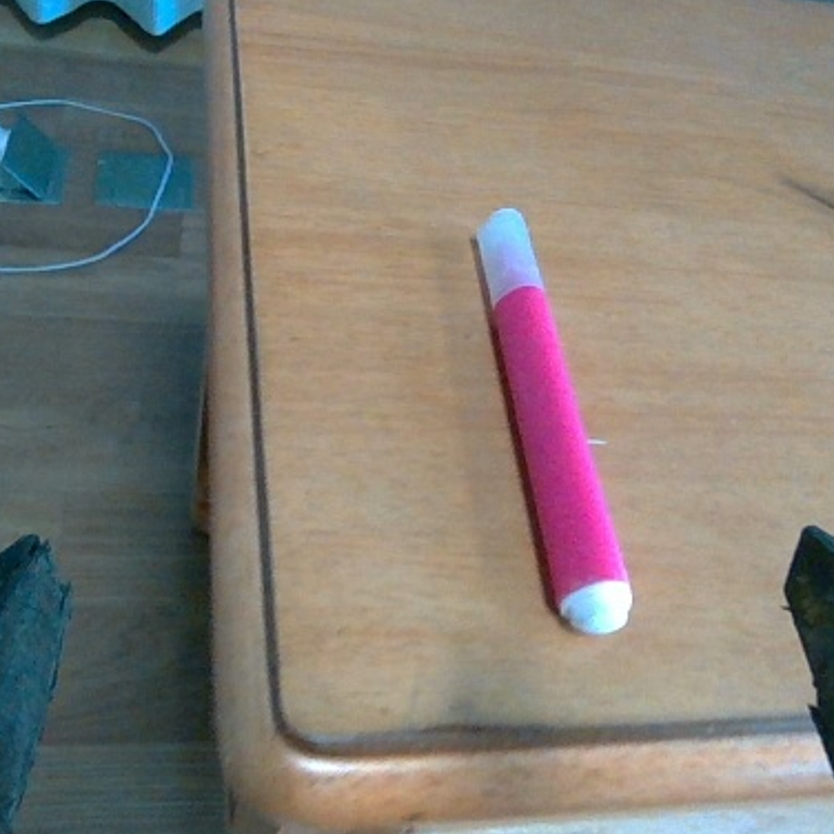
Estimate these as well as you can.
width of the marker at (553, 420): 1.6 cm
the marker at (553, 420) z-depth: 20.9 cm
